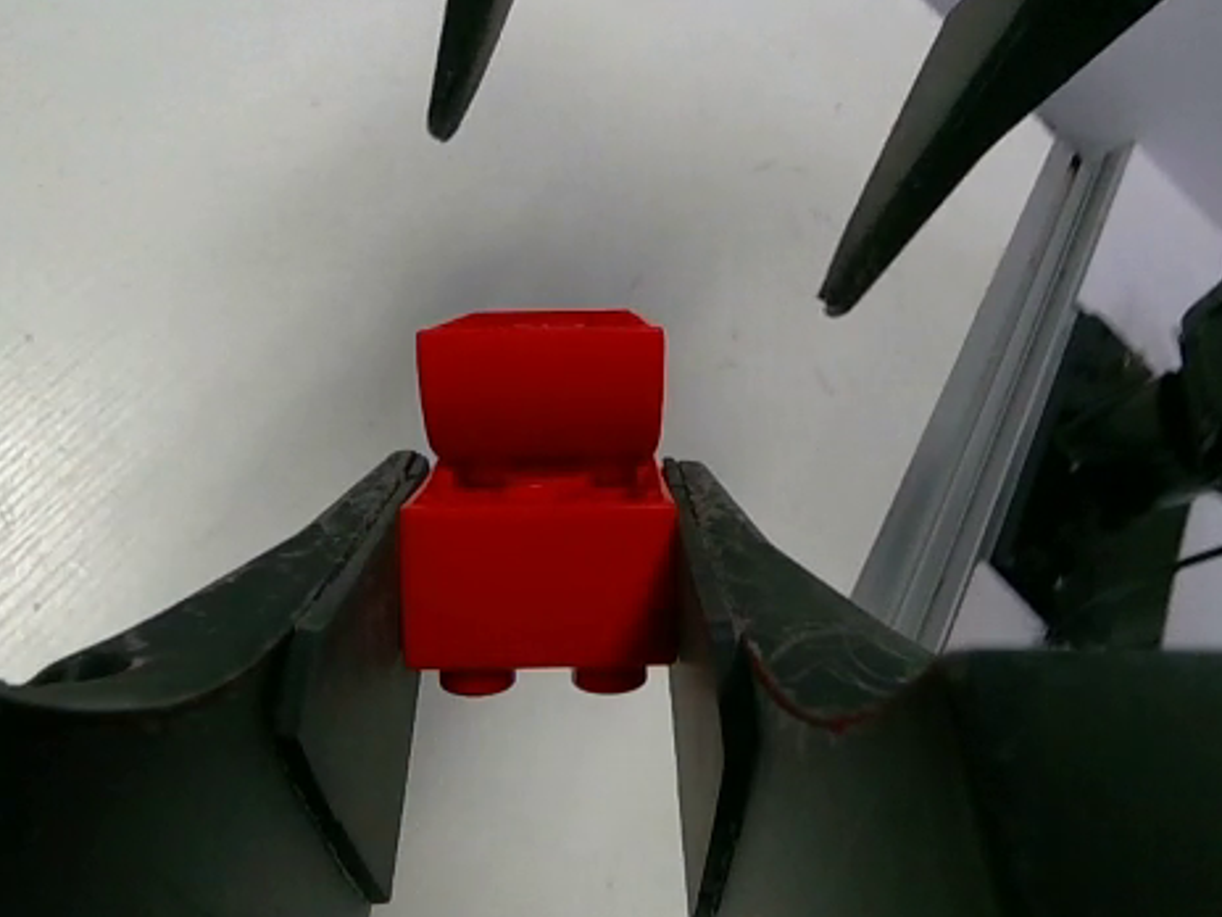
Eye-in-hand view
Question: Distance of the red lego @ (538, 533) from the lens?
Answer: approx. 11.9 cm

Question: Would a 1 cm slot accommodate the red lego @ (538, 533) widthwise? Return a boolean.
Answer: false

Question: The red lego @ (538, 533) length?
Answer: approx. 4.4 cm

